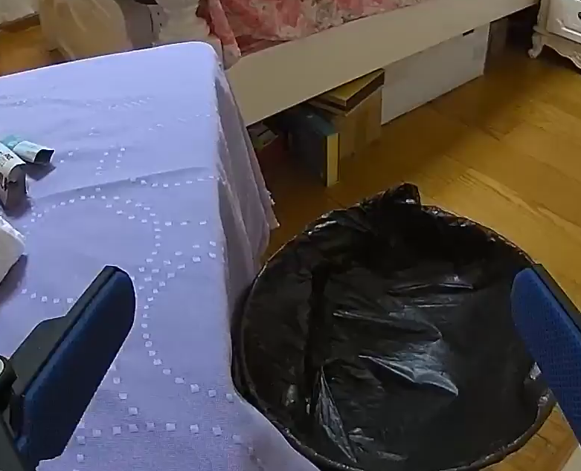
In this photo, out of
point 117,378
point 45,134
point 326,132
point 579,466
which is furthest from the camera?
point 326,132

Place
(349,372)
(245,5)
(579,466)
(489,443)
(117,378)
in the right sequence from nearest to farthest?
1. (117,378)
2. (489,443)
3. (349,372)
4. (579,466)
5. (245,5)

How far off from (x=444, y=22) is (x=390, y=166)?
1.630ft

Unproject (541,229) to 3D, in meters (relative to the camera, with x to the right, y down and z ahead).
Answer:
(0.626, 0.009, 1.036)

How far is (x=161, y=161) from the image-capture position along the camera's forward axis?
31.6 centimetres

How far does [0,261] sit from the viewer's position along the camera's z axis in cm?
23.1

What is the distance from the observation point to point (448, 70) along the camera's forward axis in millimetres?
1442

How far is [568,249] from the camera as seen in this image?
0.980m

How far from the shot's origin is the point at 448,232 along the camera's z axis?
43.3cm

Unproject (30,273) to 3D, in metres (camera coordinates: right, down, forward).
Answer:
(-0.157, 0.030, 0.246)

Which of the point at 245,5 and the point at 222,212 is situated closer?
the point at 222,212

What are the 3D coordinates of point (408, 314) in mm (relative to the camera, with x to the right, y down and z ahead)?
(116, 82, 446)

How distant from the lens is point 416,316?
442 millimetres

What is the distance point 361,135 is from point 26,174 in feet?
3.428

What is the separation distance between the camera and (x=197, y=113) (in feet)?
1.177

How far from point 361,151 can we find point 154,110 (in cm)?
99.0

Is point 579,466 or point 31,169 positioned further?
point 579,466

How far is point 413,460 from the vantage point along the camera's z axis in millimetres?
321

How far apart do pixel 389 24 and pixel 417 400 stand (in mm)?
995

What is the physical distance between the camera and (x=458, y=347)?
1.329 feet

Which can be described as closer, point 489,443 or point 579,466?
point 489,443

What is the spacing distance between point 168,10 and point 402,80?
2.706ft

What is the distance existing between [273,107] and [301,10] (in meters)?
0.231
